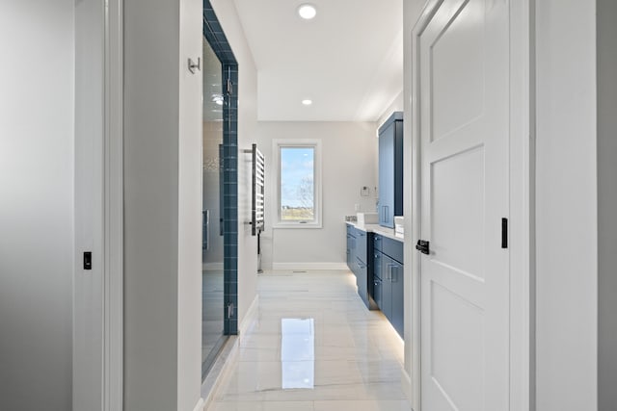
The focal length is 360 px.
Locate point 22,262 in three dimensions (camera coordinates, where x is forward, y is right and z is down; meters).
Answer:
(1.28, -1.03, 0.21)

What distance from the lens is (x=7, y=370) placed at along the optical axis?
130 cm

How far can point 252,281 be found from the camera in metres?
3.56

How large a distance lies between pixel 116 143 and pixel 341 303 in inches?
126

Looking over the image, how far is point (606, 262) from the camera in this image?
27.8 inches

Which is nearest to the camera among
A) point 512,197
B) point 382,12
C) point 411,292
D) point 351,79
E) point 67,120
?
point 512,197

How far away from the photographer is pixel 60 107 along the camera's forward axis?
1282 mm

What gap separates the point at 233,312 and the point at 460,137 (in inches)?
84.8

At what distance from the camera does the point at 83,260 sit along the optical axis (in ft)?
4.14

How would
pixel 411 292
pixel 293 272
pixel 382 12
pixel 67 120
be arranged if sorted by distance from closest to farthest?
pixel 67 120, pixel 411 292, pixel 382 12, pixel 293 272

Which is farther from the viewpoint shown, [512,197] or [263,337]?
[263,337]

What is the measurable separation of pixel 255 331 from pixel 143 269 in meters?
1.90

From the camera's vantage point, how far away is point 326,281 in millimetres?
5176

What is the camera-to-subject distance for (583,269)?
74cm

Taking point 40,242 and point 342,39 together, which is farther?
point 342,39

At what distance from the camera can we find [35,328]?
1289mm

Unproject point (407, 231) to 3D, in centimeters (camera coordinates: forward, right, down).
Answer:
(198, 55, 14)

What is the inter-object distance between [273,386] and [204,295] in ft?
2.24

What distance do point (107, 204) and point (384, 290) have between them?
98.5 inches

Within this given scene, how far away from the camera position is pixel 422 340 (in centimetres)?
176

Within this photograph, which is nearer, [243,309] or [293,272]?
[243,309]

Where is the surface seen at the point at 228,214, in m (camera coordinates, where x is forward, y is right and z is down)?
(2.74, -0.61, 0.07)

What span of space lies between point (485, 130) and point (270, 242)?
5.18m
